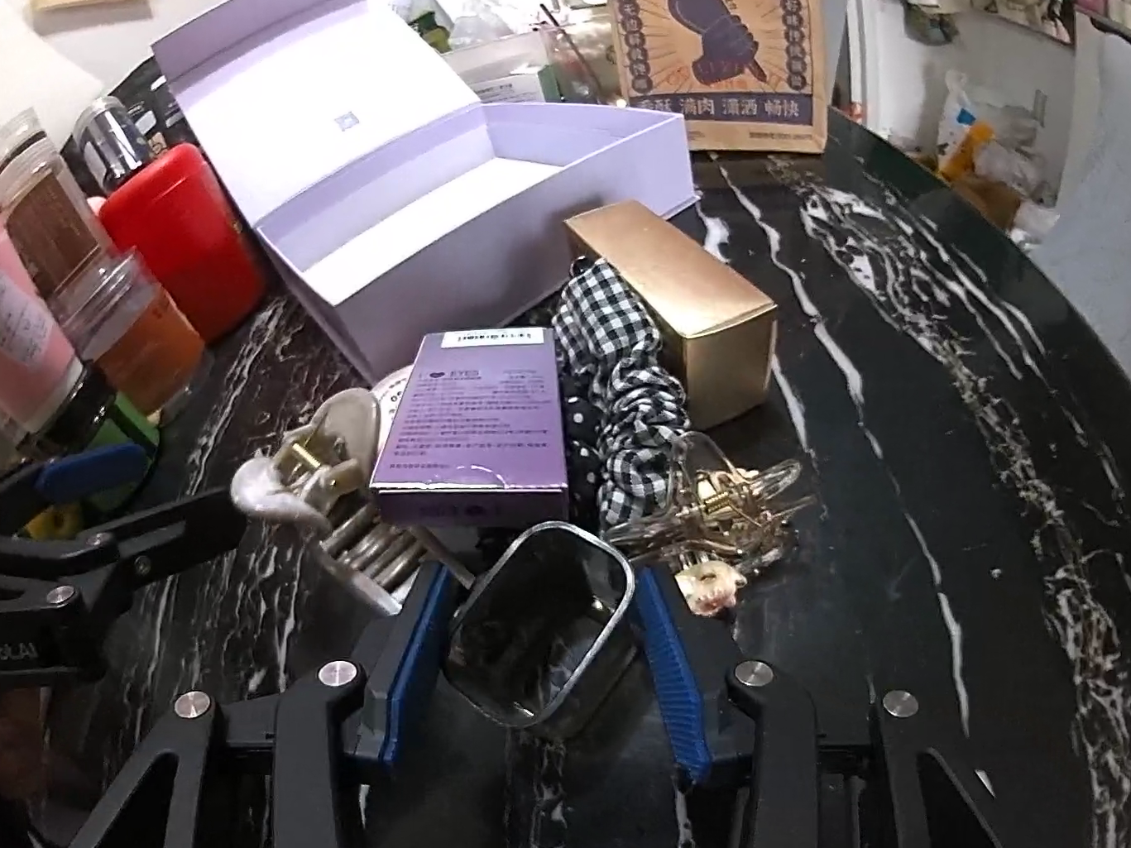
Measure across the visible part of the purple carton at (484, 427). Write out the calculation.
Actual span ≈ 4.9 cm
Edges: (391, 427), (561, 427)
Span in the image = 561 − 391 = 170 px
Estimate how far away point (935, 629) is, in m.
0.110
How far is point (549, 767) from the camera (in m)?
0.119
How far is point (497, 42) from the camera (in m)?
0.383
